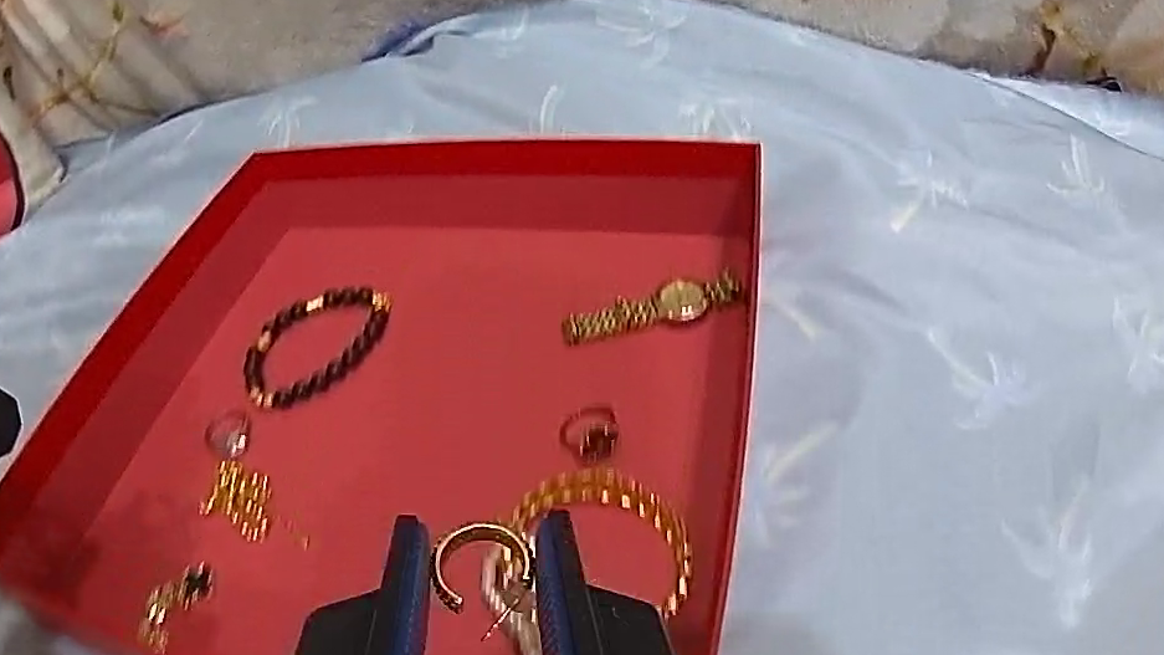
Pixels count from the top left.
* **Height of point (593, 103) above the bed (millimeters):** 41
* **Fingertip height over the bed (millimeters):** 96
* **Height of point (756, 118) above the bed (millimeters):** 38
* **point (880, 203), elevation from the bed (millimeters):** 26
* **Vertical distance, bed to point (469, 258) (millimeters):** 0
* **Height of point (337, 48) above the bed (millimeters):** 43
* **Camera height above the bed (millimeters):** 211
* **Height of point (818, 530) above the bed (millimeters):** 0
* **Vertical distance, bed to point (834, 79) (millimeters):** 49
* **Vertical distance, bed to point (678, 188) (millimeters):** 31
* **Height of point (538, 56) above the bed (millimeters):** 50
